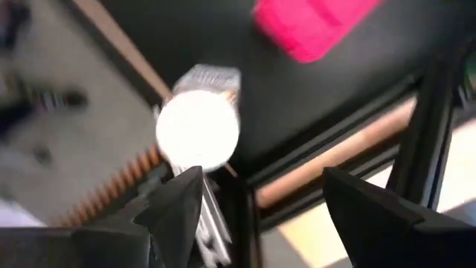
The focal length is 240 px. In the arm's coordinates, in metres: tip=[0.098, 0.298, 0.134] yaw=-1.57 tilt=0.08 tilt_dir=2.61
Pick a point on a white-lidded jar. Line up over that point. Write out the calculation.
White-lidded jar: pixel (198, 126)
Going straight down, the gripper lands at: (257, 95)
Error right in the picture ≈ -0.034 m
Error up in the picture ≈ 0.012 m, ignoring height (the point only appears below the landing spot because of the viewpoint)
Picture right, in the arm's axes = (cos(yaw), sin(yaw)) = (cos(-1.57), sin(-1.57)) = (0.001, -1.000)
Picture up, in the arm's axes = (-sin(yaw), cos(yaw)) = (1.000, 0.001)
Move = error right × picture right + error up × picture up = -0.034 × (0.001, -1.000) + 0.012 × (1.000, 0.001) = (0.012, 0.034) m
Goal = tip + move = (0.098, 0.298) + (0.012, 0.034) = (0.110, 0.332) m
Length of the move = √(0.012² + 0.034²) = 0.036 m
Lined up before moving (within 0.02 m)? 0.036 ≥ 0.02, so no
